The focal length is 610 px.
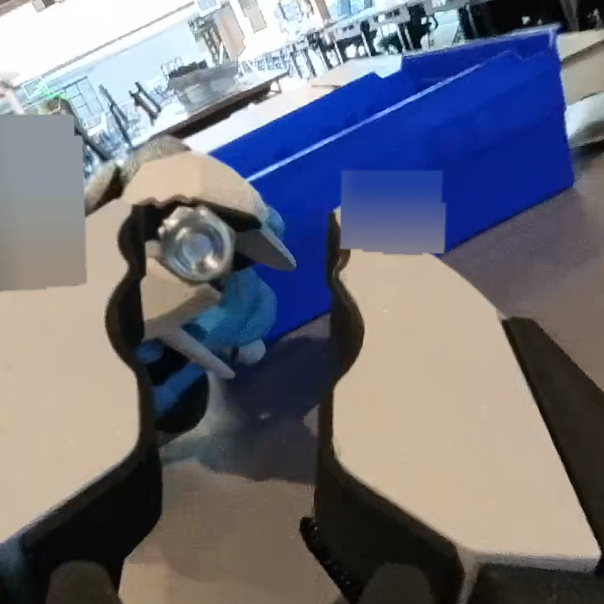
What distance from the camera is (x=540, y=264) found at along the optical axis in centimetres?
34.9

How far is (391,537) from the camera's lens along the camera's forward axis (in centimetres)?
7.1

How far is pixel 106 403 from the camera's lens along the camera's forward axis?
7.6 centimetres

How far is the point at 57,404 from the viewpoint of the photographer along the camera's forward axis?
7.6 centimetres

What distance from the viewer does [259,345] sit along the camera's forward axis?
0.29 metres
